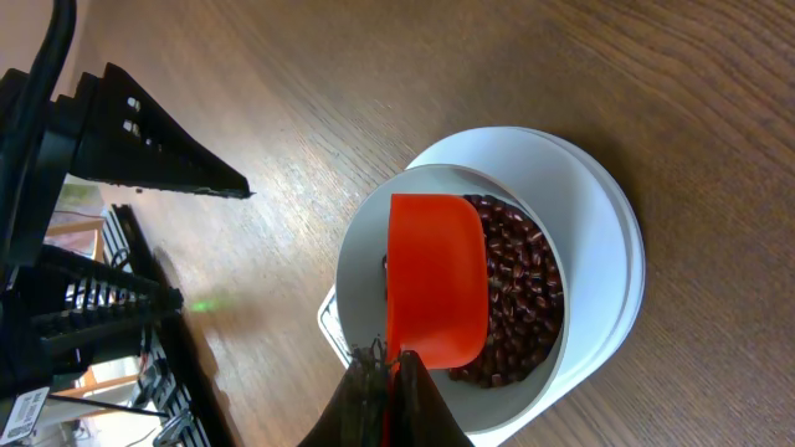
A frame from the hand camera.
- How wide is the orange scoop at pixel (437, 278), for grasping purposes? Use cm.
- About 3.0 cm, judging by the image.
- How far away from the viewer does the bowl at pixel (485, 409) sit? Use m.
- The camera is 0.180 m from the bowl at pixel (485, 409).
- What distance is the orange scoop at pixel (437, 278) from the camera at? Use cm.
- The orange scoop at pixel (437, 278) sits about 11.9 cm away.
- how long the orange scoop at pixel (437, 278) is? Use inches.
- My estimate is 2.1 in.
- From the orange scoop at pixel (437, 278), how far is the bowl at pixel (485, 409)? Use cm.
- 9.5 cm
